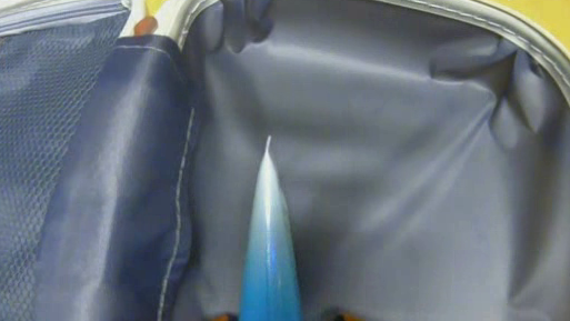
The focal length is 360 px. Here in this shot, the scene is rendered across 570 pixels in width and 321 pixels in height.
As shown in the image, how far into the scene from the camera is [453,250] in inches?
5.96

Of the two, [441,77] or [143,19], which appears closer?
[143,19]

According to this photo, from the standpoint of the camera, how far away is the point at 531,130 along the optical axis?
160mm

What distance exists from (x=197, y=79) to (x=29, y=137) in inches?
3.25

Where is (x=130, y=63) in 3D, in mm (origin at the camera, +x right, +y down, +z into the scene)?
(-55, -39, 113)

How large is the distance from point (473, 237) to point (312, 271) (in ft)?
0.273

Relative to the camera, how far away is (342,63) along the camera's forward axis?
185 mm

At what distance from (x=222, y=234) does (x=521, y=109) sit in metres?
0.175

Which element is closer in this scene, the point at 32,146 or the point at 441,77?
the point at 32,146

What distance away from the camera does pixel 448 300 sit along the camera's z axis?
141 millimetres

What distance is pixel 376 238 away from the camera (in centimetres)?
15.3

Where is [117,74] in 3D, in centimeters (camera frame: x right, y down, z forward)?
(-5.9, -3.5, 11.2)

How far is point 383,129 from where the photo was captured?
6.83 inches

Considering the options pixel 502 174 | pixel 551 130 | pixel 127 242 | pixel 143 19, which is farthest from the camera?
pixel 502 174

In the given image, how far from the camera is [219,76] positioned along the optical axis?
0.171m

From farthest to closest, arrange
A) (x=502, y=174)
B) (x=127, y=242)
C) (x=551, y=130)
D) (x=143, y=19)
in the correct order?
(x=502, y=174) → (x=551, y=130) → (x=143, y=19) → (x=127, y=242)

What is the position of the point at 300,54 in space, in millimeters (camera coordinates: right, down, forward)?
(8, -65, 185)

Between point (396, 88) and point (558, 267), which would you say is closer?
point (558, 267)

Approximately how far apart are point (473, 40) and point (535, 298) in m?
0.155

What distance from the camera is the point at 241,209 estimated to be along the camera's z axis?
0.151m

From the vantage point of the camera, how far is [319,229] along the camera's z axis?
0.503ft

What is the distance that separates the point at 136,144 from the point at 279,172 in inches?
2.90

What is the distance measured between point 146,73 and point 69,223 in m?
0.062
